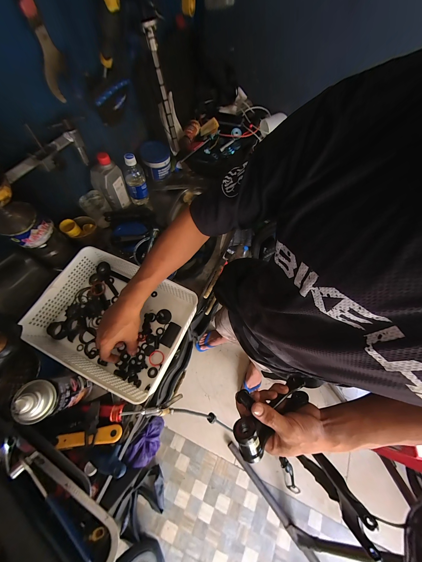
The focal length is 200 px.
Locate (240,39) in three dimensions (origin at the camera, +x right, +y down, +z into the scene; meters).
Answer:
(0.114, -0.924, 0.756)

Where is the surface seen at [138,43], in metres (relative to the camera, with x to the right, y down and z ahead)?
(-0.178, -0.582, 0.483)

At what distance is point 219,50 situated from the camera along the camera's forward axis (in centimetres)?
79.1

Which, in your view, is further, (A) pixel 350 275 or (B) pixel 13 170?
(B) pixel 13 170

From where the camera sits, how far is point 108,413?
1.369 feet

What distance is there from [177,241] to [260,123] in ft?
2.45

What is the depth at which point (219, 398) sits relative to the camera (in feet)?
4.00

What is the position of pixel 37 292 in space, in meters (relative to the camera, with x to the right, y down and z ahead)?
(-0.401, 0.027, 0.455)

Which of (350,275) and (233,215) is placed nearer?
(350,275)

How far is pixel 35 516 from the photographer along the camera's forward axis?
0.994ft

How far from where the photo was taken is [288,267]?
0.27 m

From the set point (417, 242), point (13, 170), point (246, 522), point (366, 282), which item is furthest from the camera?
point (246, 522)

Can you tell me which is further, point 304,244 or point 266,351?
point 266,351

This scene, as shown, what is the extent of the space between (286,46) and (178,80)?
457 millimetres

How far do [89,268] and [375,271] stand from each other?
597mm

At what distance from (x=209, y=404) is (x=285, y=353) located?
100.6 centimetres

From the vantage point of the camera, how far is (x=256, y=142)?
80.8cm

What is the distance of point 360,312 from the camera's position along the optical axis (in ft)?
0.67

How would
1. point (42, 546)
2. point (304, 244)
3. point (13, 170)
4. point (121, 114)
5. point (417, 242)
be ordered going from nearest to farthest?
point (417, 242) < point (304, 244) < point (42, 546) < point (13, 170) < point (121, 114)

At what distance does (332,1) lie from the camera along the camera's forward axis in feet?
2.36

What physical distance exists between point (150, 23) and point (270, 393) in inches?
33.58

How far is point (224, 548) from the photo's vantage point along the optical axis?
3.146 ft

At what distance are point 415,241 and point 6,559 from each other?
649 mm
